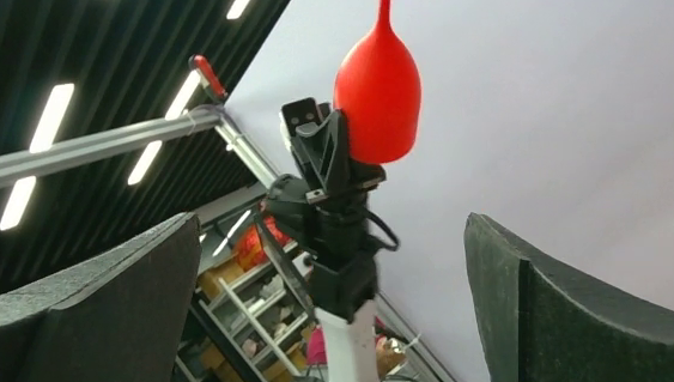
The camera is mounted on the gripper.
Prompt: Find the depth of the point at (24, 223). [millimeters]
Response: About 3291 millimeters

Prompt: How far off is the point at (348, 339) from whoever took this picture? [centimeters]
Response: About 61.2 centimeters

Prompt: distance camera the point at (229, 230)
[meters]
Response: About 5.266 meters

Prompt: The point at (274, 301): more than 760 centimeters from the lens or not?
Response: No

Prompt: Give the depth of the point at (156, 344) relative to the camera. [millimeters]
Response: About 119 millimeters

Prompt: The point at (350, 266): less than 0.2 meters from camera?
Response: No

